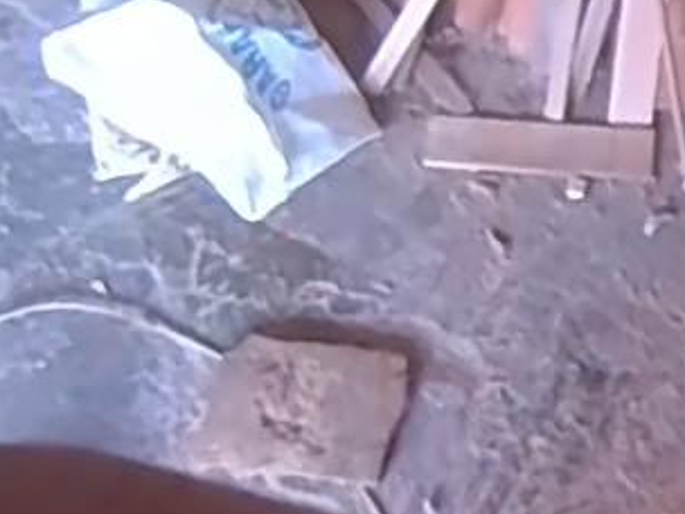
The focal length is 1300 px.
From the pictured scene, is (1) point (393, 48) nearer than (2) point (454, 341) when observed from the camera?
No

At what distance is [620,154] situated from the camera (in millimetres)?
1723

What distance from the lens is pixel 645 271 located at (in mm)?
1652

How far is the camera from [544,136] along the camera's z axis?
1753mm

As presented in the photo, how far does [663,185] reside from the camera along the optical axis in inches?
66.79

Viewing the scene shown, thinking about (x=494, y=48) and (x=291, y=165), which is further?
(x=494, y=48)

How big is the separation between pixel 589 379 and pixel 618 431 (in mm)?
73

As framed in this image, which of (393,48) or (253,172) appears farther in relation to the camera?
(393,48)

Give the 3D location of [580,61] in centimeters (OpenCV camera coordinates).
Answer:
(32.6, -26.8, 177.6)

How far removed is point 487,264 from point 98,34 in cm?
58.9

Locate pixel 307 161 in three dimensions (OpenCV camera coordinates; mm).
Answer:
(-43, -121, 1668)

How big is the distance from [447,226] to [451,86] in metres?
0.22

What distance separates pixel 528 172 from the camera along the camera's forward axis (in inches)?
67.79

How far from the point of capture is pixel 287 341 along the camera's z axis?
5.292ft

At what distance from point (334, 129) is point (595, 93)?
0.36 meters

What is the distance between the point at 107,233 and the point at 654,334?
2.332 feet

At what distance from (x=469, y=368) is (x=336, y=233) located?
25.9 centimetres

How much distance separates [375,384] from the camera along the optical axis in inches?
61.07

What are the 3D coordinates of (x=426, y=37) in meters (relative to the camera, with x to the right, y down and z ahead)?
(0.119, -0.308, 1.831)

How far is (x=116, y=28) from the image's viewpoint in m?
1.73

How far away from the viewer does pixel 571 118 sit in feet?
5.77
